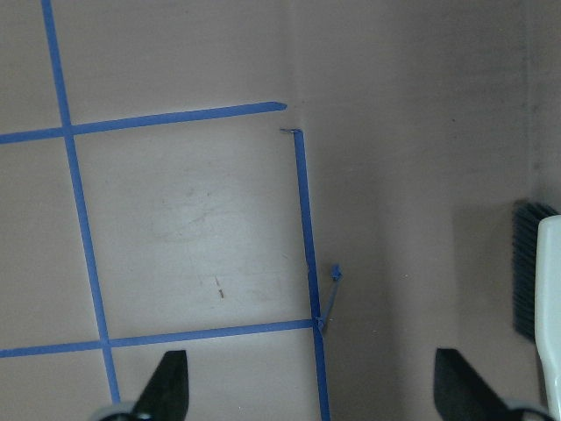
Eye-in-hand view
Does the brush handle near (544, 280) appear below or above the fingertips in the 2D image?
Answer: Above.
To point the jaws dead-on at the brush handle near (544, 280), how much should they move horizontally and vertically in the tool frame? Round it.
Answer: Right by 24 centimeters and down by 3 centimeters.
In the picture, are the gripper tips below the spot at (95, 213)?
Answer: Yes.
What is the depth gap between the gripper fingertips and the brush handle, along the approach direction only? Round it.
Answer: Approximately 23 centimeters.
